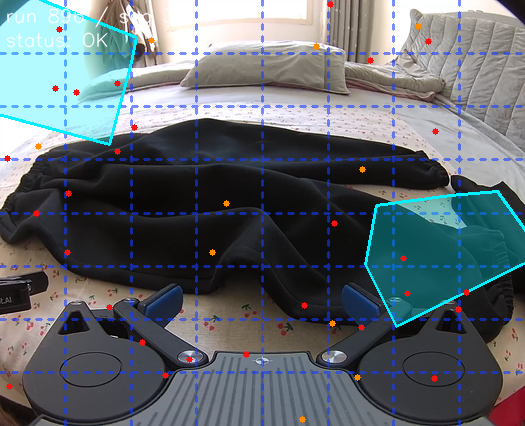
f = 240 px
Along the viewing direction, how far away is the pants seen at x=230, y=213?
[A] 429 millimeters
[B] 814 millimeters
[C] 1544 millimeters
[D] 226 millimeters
[D]
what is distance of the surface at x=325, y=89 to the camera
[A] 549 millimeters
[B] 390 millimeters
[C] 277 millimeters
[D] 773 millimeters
[D]
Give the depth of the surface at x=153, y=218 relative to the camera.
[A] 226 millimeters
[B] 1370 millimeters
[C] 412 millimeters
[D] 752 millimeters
[A]
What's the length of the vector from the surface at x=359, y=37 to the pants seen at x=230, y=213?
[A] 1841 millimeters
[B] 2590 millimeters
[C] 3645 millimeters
[B]
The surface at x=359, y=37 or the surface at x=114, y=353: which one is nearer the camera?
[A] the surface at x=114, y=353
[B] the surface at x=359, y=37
[A]
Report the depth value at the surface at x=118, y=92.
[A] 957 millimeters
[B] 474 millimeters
[A]
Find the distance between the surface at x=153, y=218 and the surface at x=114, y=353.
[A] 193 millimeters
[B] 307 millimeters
[A]
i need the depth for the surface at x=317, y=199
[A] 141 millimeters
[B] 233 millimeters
[B]
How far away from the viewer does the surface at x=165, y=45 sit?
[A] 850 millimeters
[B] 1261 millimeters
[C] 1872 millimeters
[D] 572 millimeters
[C]
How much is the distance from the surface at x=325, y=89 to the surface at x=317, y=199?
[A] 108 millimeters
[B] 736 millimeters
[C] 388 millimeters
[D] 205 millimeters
[B]
